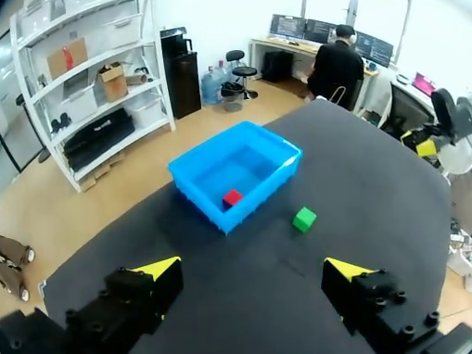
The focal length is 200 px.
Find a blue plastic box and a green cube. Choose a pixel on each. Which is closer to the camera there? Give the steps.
Blue plastic box: pixel (248, 159), depth ≈ 46.6 cm
Green cube: pixel (305, 217), depth ≈ 34.1 cm
Depths: 34.1 < 46.6
Closer to the camera: green cube
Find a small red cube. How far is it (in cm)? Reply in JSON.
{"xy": [234, 194], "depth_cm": 36.2}
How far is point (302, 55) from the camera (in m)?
2.331
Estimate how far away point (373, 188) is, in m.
0.435
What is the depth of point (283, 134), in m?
0.550
